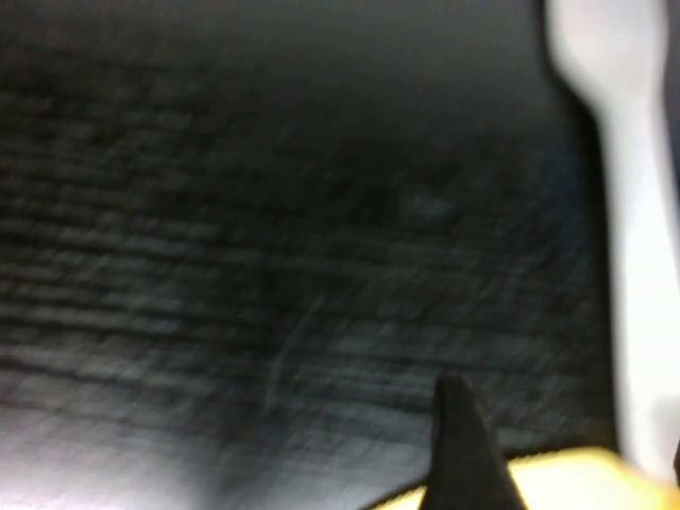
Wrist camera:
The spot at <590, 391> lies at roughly 173 millimeters from the camera.
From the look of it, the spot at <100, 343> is 163 millimeters from the camera.
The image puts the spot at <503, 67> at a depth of 162 millimeters.
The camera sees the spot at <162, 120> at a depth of 157 millimeters.
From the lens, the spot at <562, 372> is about 172 millimeters away.
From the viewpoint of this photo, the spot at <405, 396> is 171 millimeters away.
